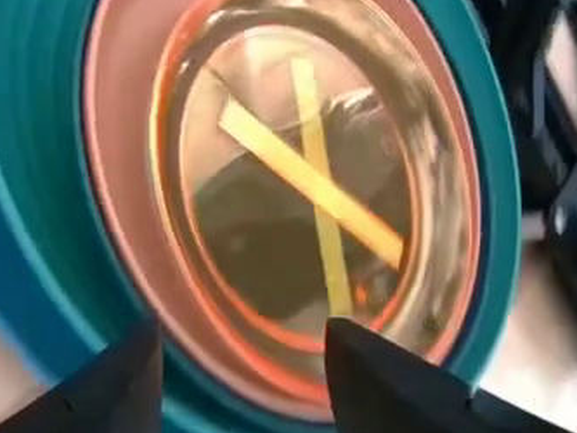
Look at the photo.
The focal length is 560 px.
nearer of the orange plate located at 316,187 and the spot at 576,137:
The orange plate located at 316,187.
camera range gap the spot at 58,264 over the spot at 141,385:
2.1 in.
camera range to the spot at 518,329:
13.3 in.
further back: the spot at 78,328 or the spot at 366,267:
The spot at 366,267.
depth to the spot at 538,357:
13.6 in.
